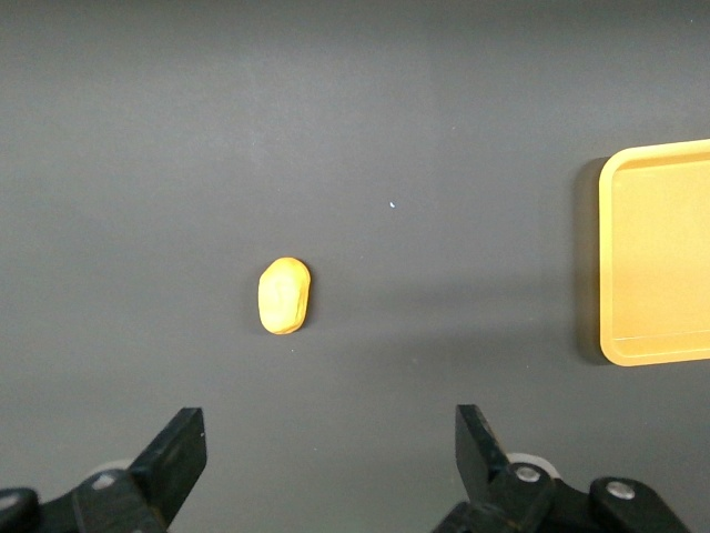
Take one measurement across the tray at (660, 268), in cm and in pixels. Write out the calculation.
Actual size ≈ 26.3 cm
Opposite edges: (654, 146), (654, 363)
Apparent size = 363 - 146 = 217 px
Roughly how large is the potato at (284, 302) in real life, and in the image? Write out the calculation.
Actual size ≈ 9.2 cm
Opposite edges: (284, 257), (284, 334)
Apparent size = 334 - 257 = 77 px
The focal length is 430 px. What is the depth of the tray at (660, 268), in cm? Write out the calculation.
Depth = focal length * actual size / apparent size = 430 * 26.3 / 217 = 52.1 cm
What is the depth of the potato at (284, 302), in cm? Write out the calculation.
Depth = focal length * actual size / apparent size = 430 * 9.2 / 77 = 51.4 cm
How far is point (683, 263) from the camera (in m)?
0.53
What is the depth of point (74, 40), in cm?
49.6
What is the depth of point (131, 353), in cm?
56.5
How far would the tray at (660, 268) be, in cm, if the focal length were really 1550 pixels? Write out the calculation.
Depth = focal length * actual size / apparent size = 1550 * 26.3 / 217 = 187.9 cm
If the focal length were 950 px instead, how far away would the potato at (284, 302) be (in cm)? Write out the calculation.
Depth = focal length * actual size / apparent size = 950 * 9.2 / 77 = 113.5 cm
